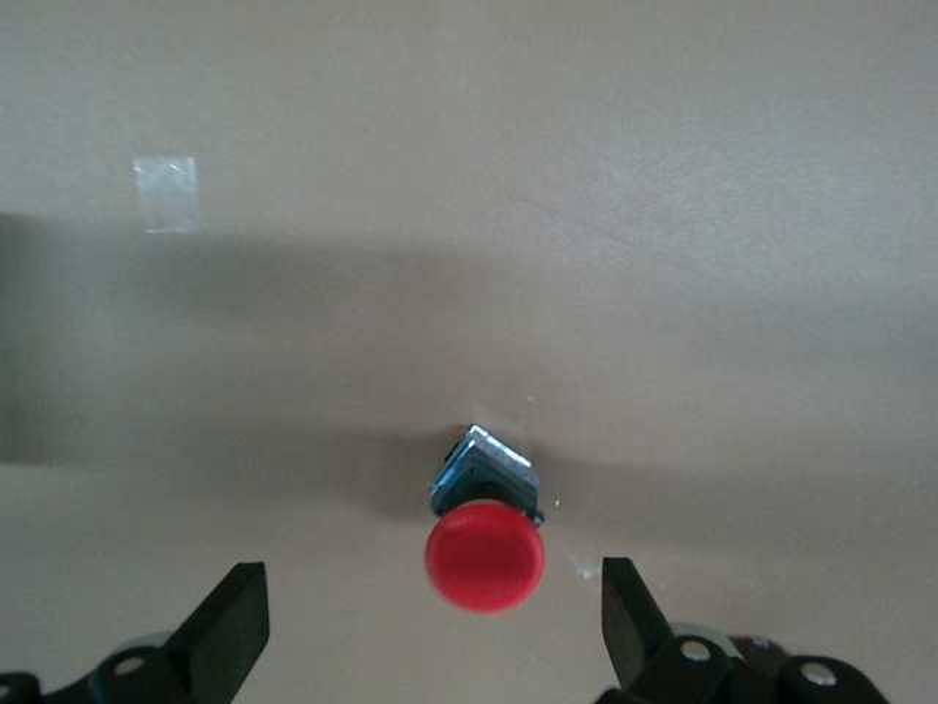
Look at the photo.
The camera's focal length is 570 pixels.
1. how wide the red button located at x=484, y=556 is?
Roughly 3.8 centimetres.
